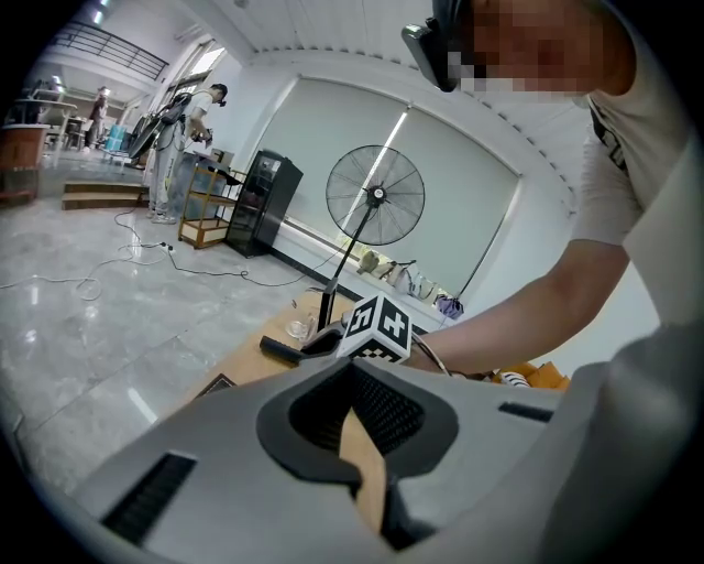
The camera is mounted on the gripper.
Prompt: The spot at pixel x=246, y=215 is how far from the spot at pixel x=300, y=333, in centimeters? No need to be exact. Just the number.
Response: 167

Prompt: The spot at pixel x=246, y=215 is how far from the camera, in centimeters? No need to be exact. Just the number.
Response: 154

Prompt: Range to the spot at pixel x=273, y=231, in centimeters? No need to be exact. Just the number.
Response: 185

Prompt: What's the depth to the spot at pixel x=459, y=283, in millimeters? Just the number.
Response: 1961

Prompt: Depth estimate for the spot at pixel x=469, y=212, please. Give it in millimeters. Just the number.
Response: 1739

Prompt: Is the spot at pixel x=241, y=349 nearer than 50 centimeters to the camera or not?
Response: Yes

